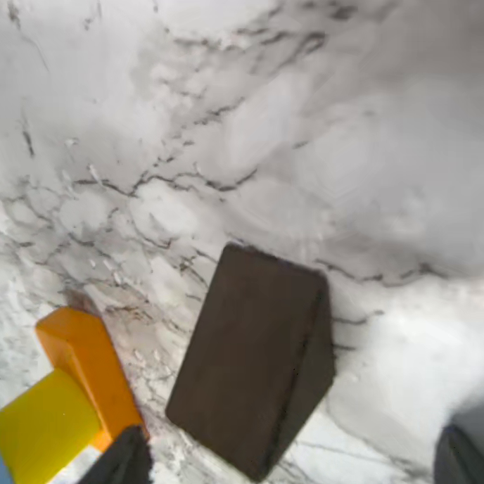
Range to the small dark brown block at pixel <254, 376>?
Roughly 0.10 m
How wide is the small dark brown block at pixel <254, 376> from the gripper's point of view?
Roughly 0.03 m
